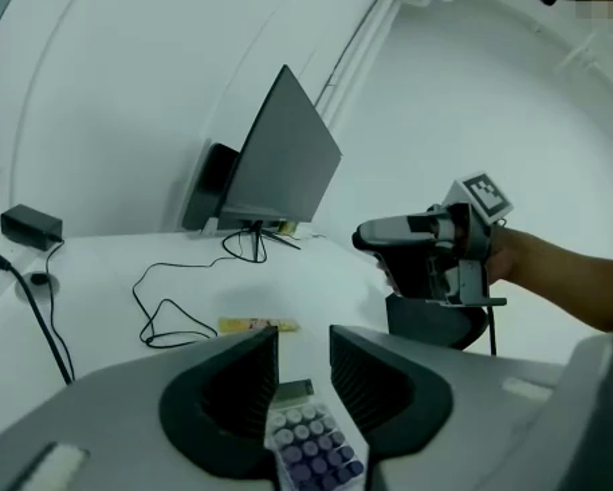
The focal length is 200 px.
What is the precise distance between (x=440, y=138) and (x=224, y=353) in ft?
5.112

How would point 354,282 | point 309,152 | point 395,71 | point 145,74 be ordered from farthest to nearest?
1. point 395,71
2. point 354,282
3. point 309,152
4. point 145,74

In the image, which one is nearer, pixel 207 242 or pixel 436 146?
pixel 207 242

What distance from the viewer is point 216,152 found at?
430 mm

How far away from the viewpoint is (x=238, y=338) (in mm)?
87

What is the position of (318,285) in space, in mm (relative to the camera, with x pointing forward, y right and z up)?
(617, 37, -122)

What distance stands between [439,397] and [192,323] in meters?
0.314

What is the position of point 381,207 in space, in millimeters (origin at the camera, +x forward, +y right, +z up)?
(1269, 496, 250)

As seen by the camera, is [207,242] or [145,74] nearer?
[145,74]

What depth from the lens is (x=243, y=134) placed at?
2.085ft

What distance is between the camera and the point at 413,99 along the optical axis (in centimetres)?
109.1

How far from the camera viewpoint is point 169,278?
327mm

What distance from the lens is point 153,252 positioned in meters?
0.361

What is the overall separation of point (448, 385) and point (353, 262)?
43.45 inches

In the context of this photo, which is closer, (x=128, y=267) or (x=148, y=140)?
(x=128, y=267)

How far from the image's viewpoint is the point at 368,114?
119.3 cm

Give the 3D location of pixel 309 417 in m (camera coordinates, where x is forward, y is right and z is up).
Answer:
(0.189, 0.002, -0.192)

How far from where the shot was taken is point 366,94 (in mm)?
1170

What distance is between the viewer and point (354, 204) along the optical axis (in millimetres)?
1314

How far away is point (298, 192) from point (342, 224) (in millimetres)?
703

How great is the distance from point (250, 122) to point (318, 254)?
0.620 m

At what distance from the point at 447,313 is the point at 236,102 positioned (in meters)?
0.848

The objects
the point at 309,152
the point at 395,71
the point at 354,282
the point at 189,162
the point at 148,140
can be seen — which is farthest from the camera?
the point at 395,71
